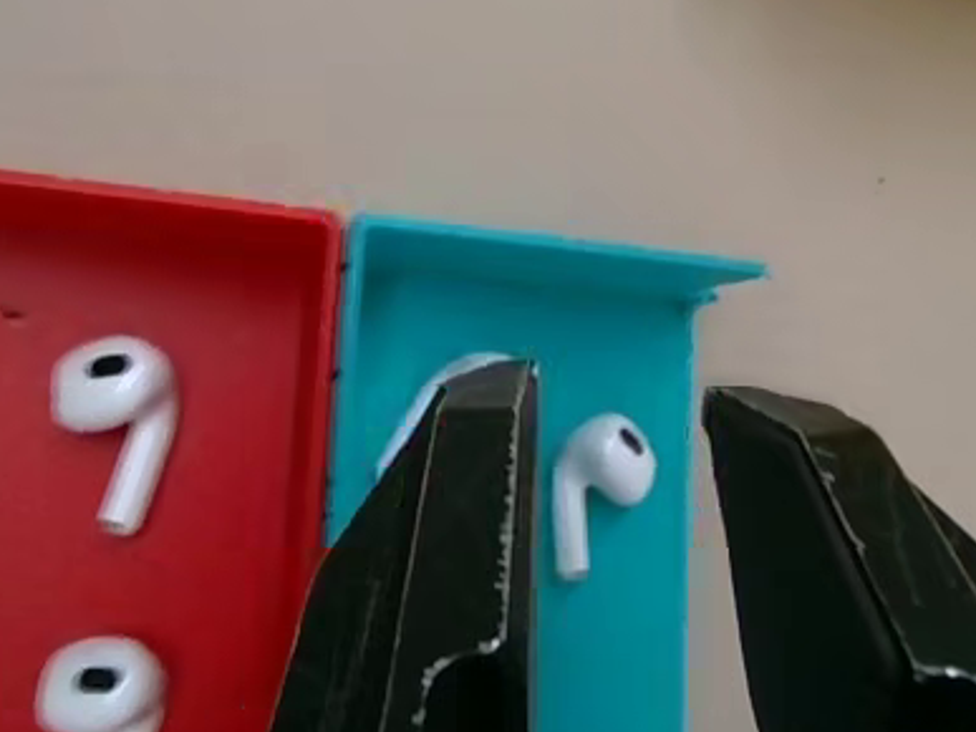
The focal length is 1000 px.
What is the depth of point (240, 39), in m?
0.167
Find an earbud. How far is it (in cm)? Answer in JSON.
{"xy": [109, 382], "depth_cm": 14.6}
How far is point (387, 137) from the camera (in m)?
0.173
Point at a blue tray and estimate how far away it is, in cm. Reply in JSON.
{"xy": [435, 294], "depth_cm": 16.8}
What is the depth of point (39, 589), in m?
0.147
